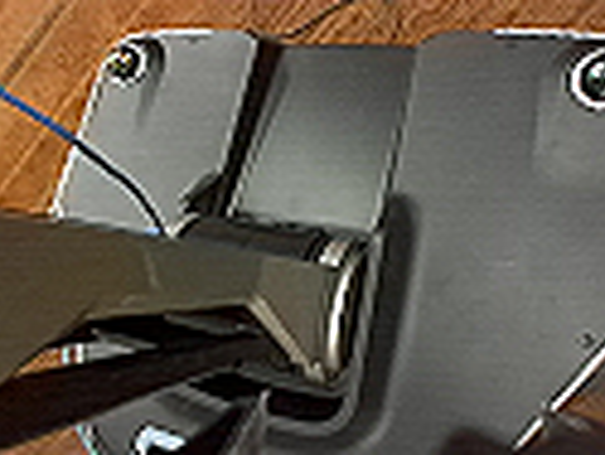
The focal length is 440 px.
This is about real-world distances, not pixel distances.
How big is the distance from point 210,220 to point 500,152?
0.270m

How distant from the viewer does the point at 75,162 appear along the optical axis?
0.575m

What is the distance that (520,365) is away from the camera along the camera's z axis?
1.150 feet

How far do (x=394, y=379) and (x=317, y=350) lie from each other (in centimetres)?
8.8

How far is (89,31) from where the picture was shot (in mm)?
994

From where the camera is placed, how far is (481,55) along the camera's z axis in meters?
0.415

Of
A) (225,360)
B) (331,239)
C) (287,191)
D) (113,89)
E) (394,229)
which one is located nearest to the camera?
(225,360)

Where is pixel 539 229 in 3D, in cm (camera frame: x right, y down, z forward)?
(20.9, 0.2, 36.8)

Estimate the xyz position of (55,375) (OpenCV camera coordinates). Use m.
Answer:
(-0.098, 0.059, 0.185)

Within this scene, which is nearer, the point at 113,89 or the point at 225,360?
the point at 225,360

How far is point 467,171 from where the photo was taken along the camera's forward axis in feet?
1.302

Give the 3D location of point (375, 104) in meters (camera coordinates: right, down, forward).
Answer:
(0.082, -0.138, 0.483)

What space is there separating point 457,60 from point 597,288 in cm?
24.9

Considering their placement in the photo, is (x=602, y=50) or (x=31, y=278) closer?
(x=31, y=278)

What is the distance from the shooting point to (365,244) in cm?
36.6

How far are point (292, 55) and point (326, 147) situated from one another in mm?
142

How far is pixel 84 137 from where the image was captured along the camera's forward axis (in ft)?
1.905

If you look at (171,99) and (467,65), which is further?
(171,99)

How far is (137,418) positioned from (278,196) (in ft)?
0.919

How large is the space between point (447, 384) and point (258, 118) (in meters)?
0.358

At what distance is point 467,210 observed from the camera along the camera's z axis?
1.277 feet

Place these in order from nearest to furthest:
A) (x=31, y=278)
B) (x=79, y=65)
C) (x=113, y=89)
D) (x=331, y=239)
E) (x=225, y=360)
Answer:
(x=31, y=278) → (x=225, y=360) → (x=331, y=239) → (x=113, y=89) → (x=79, y=65)

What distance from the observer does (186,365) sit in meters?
0.230
